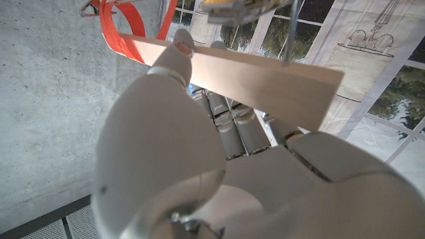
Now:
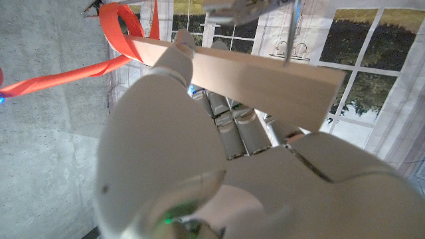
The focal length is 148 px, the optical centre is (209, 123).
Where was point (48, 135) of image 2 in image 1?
[97, 89]
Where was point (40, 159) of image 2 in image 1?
[88, 108]
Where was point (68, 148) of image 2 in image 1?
[109, 104]
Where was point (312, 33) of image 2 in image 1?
[407, 23]
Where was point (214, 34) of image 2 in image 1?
[273, 15]
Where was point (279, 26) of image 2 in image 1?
[360, 10]
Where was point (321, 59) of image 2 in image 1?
[411, 57]
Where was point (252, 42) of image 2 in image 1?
[318, 27]
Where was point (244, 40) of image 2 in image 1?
[309, 24]
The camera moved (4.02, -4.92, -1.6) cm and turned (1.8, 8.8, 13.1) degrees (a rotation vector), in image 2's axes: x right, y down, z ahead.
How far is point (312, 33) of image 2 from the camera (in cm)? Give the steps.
Match in image 1: (407, 23)
Lens distortion: small, but non-square pixels can throw off triangulation
Depth by eye: about 41.0 cm
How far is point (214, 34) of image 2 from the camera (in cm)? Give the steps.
Match in image 1: (273, 15)
Lens distortion: small, but non-square pixels can throw off triangulation
Depth by eye: about 53.2 cm
